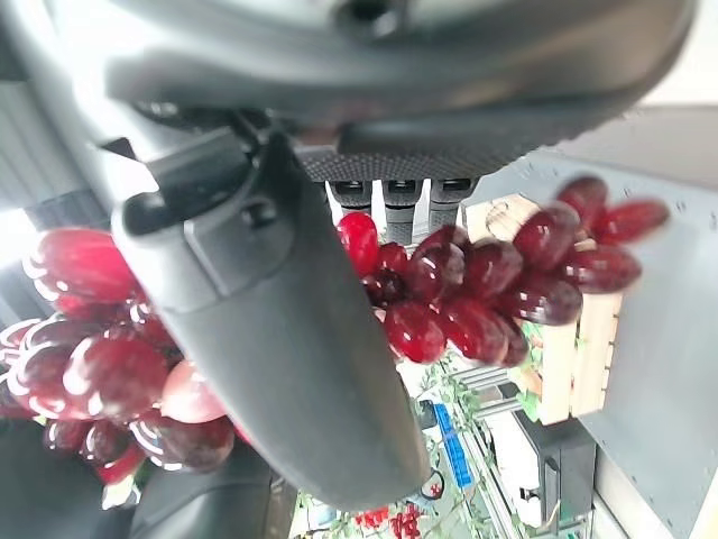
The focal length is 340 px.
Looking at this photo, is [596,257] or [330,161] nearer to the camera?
[330,161]

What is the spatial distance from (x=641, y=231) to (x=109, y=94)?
16.2 cm

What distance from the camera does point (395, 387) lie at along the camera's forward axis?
66 mm

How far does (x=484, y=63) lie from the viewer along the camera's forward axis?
0.041 m

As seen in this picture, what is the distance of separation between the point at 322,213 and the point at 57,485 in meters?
0.176

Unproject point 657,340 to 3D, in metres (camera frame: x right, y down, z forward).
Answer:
(0.469, 0.096, 0.514)

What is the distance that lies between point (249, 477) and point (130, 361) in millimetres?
71

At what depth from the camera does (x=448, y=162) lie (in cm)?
7.8

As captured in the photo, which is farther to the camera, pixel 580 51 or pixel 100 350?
pixel 100 350

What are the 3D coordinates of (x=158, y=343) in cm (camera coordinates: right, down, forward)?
(-5.6, 1.8, 9.6)

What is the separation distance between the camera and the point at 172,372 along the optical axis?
0.093m

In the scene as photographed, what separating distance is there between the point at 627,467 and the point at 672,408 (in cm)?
26.3

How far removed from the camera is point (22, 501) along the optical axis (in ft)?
0.430

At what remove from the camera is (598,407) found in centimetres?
72.4

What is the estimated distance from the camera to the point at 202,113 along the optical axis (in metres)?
0.048

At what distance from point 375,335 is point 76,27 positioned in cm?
5.8

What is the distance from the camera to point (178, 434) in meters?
0.096

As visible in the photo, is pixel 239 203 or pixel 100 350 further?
pixel 100 350

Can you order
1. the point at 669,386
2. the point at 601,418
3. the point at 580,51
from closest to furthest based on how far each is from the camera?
the point at 580,51 → the point at 669,386 → the point at 601,418

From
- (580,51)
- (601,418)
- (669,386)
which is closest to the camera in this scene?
(580,51)

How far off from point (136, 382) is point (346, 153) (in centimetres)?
7.7

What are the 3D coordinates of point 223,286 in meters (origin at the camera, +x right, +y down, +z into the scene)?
(-0.019, 0.001, 0.048)

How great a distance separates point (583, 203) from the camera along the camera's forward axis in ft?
0.420
